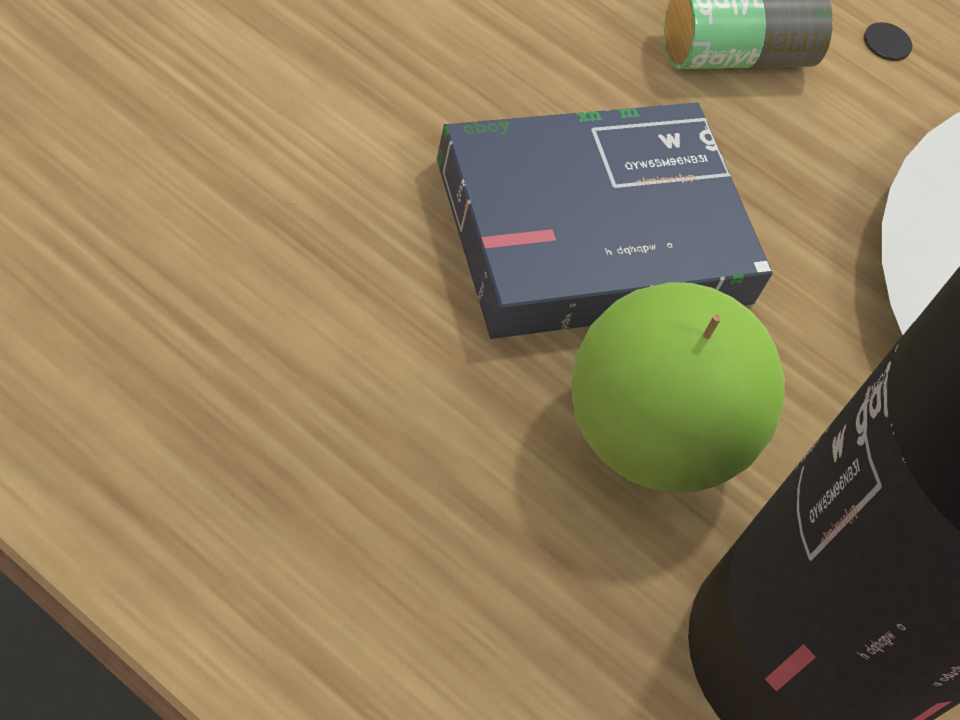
The distance between the lens and the spot at [560, 131] is 19.4 inches.
The distance from the battery at [747, 33] to the spot at [896, 446] is 11.3 inches.
The spot at [457, 486] and the box at [594, 213] are 4.5 inches apart.
The distance separating the spot at [841, 395] and the spot at [560, 571] is roughly 5.1 inches.
The camera depth at the box at [594, 213] is 18.7 inches.
Of the two, the spot at [457, 486] and the battery at [747, 33], the farther is the battery at [747, 33].
Out of the coin at [888, 41] and the spot at [896, 446], closest to the camera is the spot at [896, 446].
With the spot at [868, 505] set to zero depth, the spot at [560, 571] sits at 4.8 inches.
